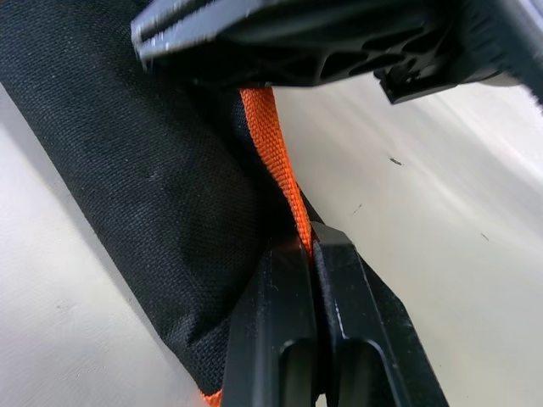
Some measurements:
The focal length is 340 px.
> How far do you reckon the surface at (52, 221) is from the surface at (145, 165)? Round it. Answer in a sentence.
That's roughly 4 centimetres.
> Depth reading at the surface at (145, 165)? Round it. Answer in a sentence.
I'd estimate 8 centimetres.
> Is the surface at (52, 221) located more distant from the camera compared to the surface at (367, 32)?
Yes
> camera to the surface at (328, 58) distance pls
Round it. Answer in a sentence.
The camera is 7 centimetres from the surface at (328, 58).
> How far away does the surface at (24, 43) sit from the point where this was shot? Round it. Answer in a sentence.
I'd say 9 centimetres.
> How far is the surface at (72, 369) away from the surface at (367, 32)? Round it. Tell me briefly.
Around 10 centimetres, point to point.
